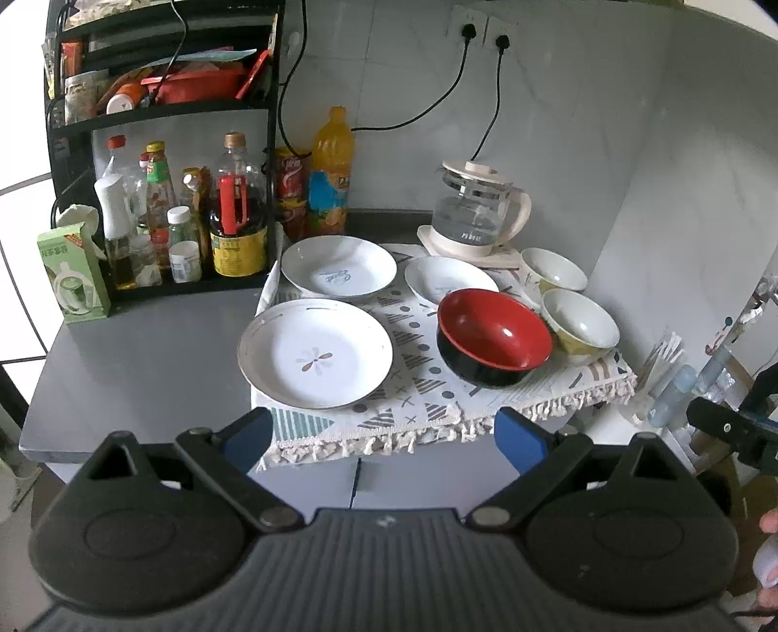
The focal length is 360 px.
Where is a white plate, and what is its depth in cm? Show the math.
Position in the image: (306, 352)
Endpoints: (238, 353), (392, 353)
Size in the image = 392 - 238 = 154 px
True size ≈ 20.3 cm
Depth = focal length · true size / size in the image = 360 · 20.3 / 154 = 47.5 cm
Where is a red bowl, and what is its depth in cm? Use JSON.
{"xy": [487, 327], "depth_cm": 55.0}
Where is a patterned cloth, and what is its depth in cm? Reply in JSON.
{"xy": [422, 402], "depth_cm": 46.2}
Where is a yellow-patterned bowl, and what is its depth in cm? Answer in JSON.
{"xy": [568, 308], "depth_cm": 61.1}
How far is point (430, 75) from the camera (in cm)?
63.2
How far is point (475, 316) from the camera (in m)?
0.55
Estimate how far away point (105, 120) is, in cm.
35.2
